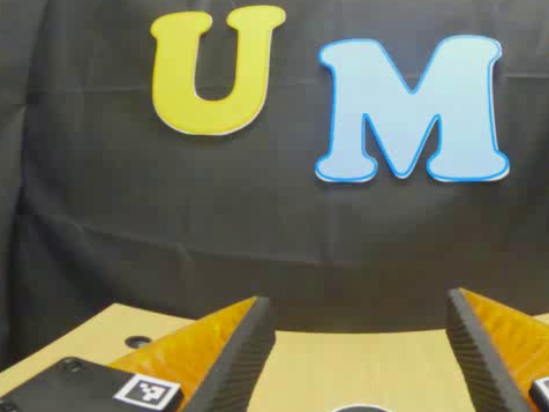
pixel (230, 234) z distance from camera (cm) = 65.0
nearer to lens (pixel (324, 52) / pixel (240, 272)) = pixel (324, 52)
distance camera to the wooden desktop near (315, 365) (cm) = 60.4
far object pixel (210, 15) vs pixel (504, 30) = pixel (210, 15)
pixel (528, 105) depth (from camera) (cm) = 48.5
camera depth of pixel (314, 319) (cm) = 65.0
